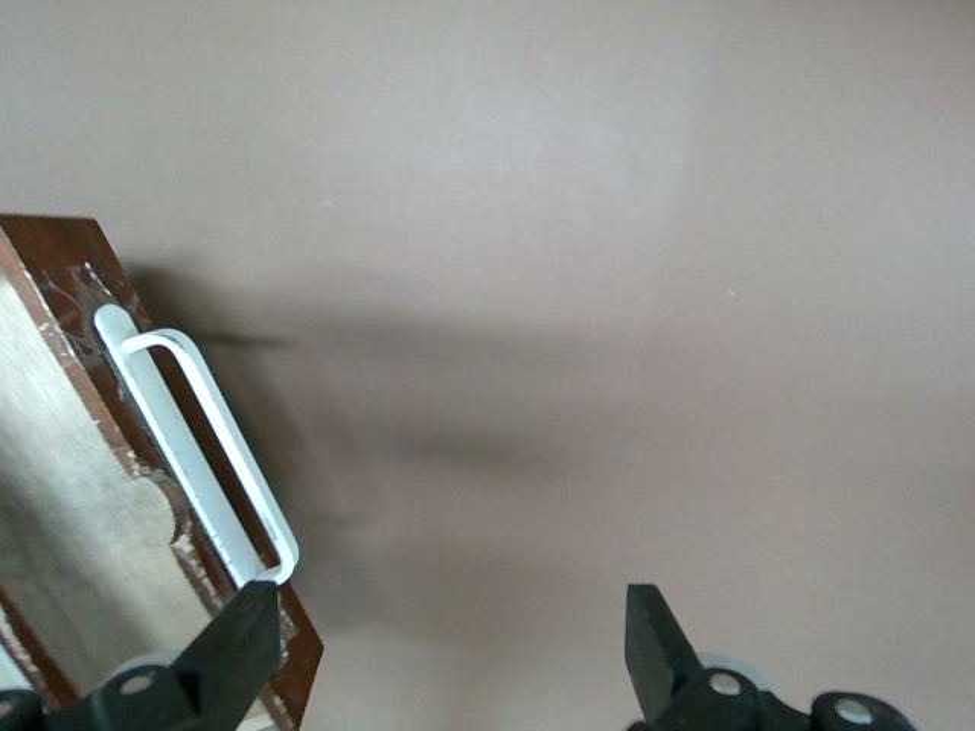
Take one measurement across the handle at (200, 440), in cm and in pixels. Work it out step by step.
True span: about 4.8 cm
Edges: (165, 460), (234, 421)
Span in pixels = sqrt((234 - 165)^2 + (460 - 421)^2) = 79 px
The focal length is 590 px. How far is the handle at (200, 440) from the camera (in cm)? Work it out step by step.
Distance = focal length * true span / span in pixels = 590 * 4.8 / 79 = 35.8 cm
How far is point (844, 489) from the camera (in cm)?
54.3
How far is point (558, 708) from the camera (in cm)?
60.8
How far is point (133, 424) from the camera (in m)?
0.326
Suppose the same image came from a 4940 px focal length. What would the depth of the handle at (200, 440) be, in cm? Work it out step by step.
Distance = focal length * true span / span in pixels = 4940 * 4.8 / 79 = 300.2 cm
